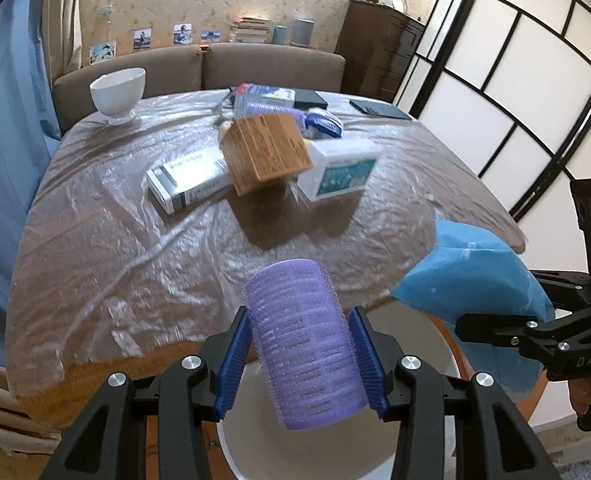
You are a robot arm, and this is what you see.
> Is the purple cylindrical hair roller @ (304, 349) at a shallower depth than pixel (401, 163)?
yes
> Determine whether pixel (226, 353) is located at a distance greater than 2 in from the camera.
yes
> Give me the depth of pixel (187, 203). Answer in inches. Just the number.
8.2
